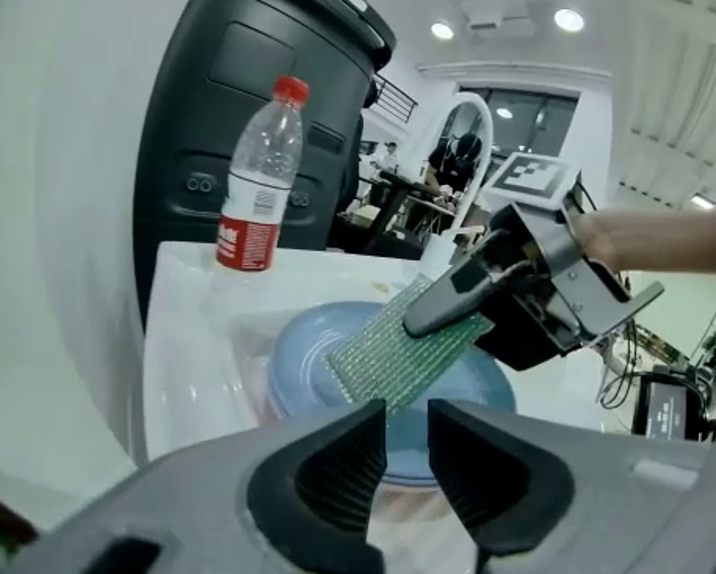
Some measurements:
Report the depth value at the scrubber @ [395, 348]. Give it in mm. 183 millimeters
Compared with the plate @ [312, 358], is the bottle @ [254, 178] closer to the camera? yep
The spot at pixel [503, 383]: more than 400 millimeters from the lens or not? nope
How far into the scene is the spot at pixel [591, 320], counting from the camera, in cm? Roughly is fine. 10 centimeters
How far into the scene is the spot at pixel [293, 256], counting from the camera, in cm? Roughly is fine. 36 centimeters
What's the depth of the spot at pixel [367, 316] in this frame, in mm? 325 millimeters
